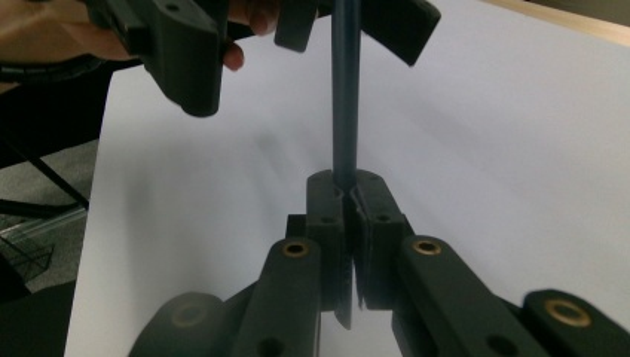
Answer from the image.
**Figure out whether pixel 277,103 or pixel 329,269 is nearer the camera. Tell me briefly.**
That's pixel 329,269.

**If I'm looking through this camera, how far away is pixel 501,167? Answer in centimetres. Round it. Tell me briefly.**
It's 22 cm away.

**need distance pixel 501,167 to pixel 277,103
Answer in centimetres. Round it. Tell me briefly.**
roughly 21 cm

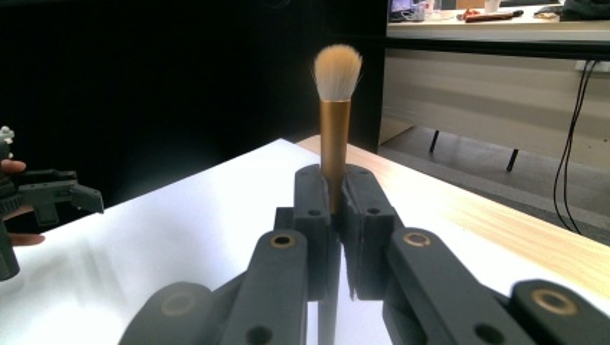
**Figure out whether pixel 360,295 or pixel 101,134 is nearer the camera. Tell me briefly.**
That's pixel 360,295.

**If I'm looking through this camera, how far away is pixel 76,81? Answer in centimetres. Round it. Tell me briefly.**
It's 95 cm away.

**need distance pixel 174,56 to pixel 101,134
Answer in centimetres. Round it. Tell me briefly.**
roughly 37 cm

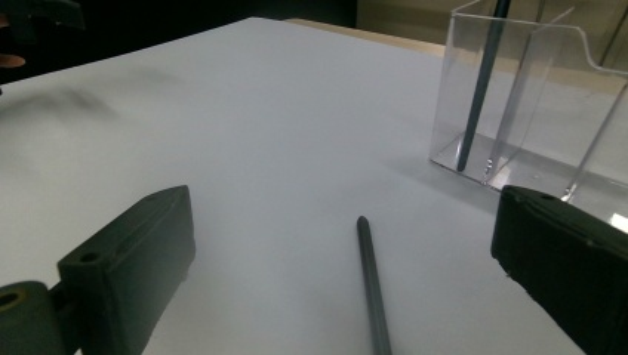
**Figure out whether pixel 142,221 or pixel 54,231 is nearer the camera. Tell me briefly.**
That's pixel 142,221.

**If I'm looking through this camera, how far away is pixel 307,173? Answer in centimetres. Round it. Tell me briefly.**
It's 24 cm away.

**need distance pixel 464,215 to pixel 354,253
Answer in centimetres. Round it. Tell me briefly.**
roughly 7 cm

